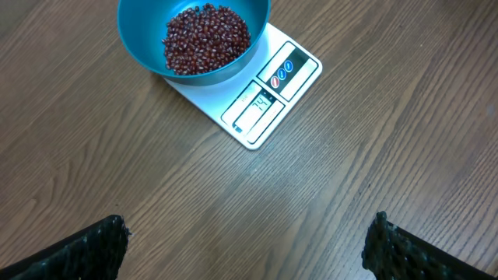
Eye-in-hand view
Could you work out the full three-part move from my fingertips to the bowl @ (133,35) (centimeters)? Left: 13.3 cm, up: 5.4 cm, forward: 23.8 cm
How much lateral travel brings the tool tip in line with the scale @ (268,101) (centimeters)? Right: 2.3 cm
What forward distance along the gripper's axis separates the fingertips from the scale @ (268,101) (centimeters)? 24.7 cm
